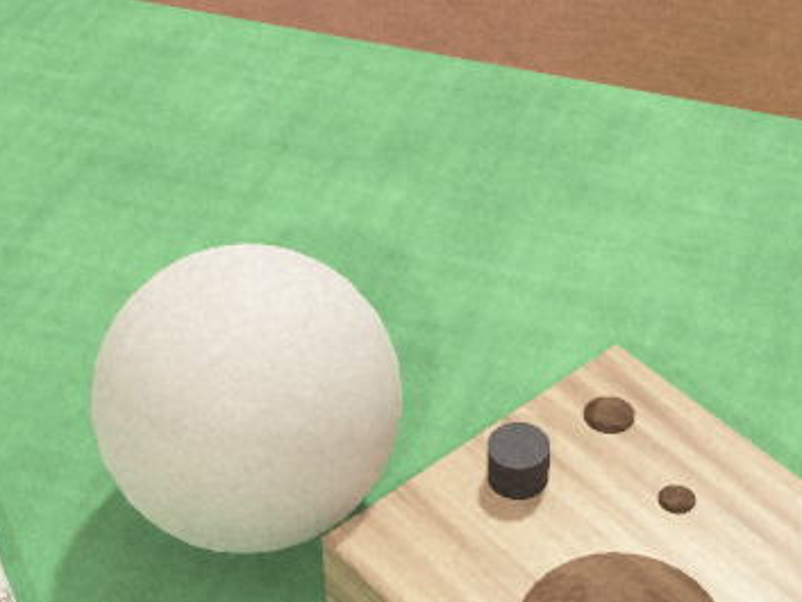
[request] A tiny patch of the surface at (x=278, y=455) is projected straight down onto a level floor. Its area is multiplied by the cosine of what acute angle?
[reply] 65 degrees
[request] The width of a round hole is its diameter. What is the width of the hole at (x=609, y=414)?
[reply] 1.2 cm
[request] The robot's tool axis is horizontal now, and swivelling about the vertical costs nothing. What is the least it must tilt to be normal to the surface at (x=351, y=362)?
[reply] 39 degrees
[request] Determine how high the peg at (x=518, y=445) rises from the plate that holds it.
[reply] 1.0 cm
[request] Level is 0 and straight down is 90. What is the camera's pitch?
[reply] 42 degrees
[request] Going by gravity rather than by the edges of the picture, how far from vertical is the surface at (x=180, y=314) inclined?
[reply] 67 degrees
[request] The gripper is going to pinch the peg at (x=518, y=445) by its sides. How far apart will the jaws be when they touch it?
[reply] 1.3 cm
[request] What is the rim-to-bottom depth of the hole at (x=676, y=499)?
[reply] 0.8 cm
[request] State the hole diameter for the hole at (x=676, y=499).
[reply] 0.8 cm
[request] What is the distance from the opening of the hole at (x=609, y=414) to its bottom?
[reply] 1.0 cm
